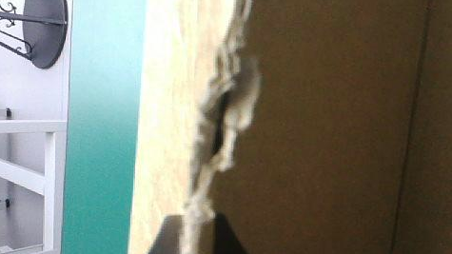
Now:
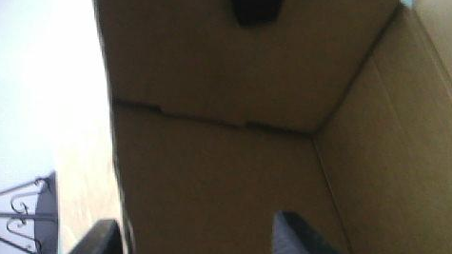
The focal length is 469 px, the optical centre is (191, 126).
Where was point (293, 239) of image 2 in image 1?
on the gripper
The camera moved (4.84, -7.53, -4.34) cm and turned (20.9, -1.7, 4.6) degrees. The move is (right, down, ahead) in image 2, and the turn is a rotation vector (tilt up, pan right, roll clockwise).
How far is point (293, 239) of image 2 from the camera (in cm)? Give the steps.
Match in image 1: it moves with the camera, so can't triangulate
Depth by eye ≈ 10.0 cm
